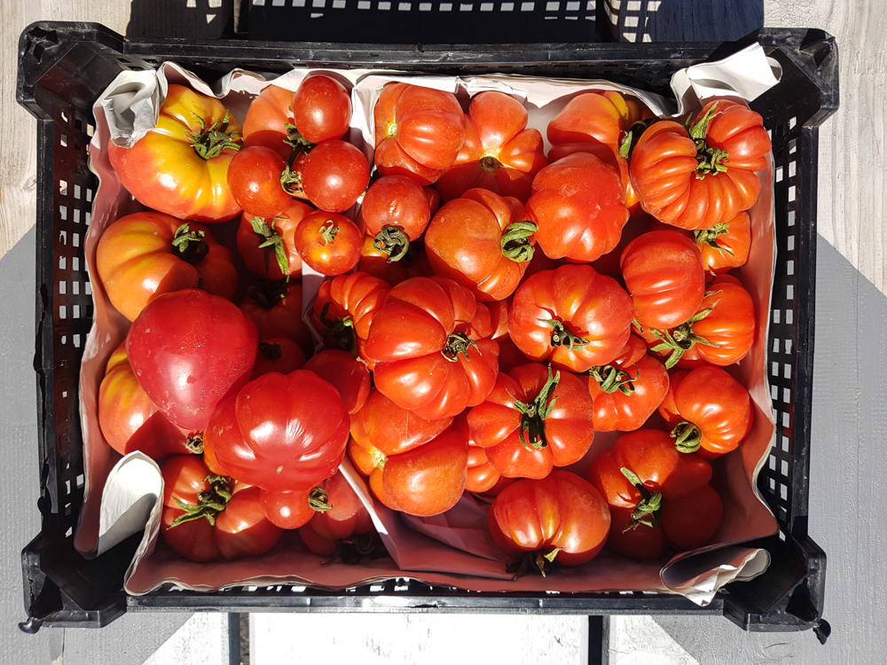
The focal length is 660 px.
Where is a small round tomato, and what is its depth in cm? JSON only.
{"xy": [551, 520], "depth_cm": 36.2}
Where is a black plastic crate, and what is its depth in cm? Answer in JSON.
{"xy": [66, 314], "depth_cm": 36.9}
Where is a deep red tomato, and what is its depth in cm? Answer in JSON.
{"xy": [279, 432], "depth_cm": 30.7}
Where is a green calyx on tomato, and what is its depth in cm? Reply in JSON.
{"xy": [537, 414], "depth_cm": 33.6}
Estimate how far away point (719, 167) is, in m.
0.35
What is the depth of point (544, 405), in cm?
33.3
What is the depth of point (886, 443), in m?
0.45
